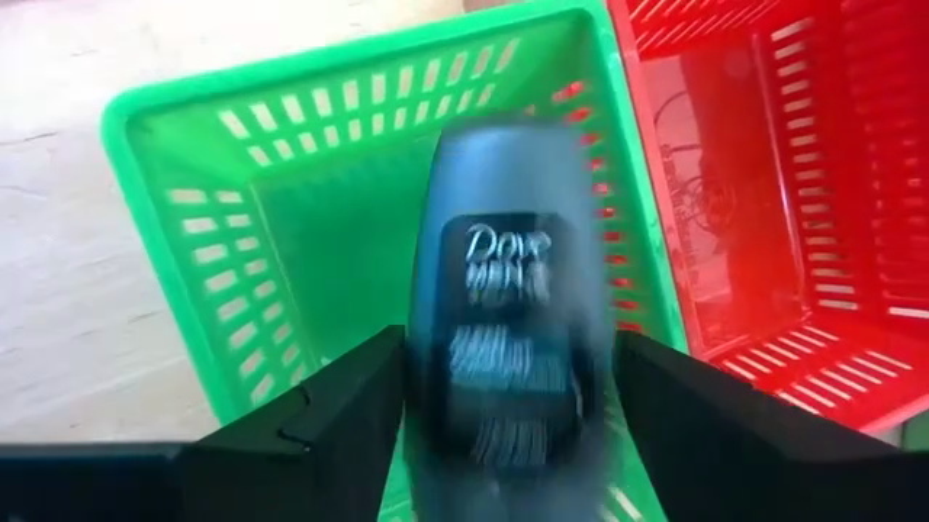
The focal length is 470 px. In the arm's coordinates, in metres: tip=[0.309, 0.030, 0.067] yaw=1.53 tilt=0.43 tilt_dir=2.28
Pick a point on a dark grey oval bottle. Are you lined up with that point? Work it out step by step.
Dark grey oval bottle: at (507, 290)
Going straight down, the gripper lands at: (512, 347)
Gap right in the image: about -0.009 m
Gap up in the image: about 0.015 m
Image right, in the arm's axes = (cos(yaw), sin(yaw)) = (cos(1.53), sin(1.53)) = (0.041, 0.999)
Image up, in the arm's axes = (-sin(yaw), cos(yaw)) = (-0.999, 0.041)
Move = gap right * image right + gap up * image up = -0.009 * (0.041, 0.999) + 0.015 * (-0.999, 0.041) = (-0.015, -0.008) m
Target = tip + move = (0.309, 0.030) + (-0.015, -0.008) = (0.294, 0.022) m
Length of the move = sqrt((-0.015)^2 + (-0.008)^2) = 0.017 m
Lined up (within 0.02 m)? 0.017 < 0.02, so yes
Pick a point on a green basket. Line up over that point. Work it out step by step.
Green basket: at (262, 189)
Going straight down, the gripper lands at: (512, 347)
Gap right in the image: about -0.058 m
Gap up in the image: about 0.041 m
Image right, in the arm's axes = (cos(yaw), sin(yaw)) = (cos(1.53), sin(1.53)) = (0.041, 0.999)
Image up, in the arm's axes = (-sin(yaw), cos(yaw)) = (-0.999, 0.041)
Move = gap right * image right + gap up * image up = -0.058 * (0.041, 0.999) + 0.041 * (-0.999, 0.041) = (-0.043, -0.056) m
Target = tip + move = (0.309, 0.030) + (-0.043, -0.056) = (0.266, -0.026) m
Length of the move = sqrt((-0.043)^2 + (-0.056)^2) = 0.071 m
Lined up already (within 0.02 m)? 0.071 >= 0.02, so no
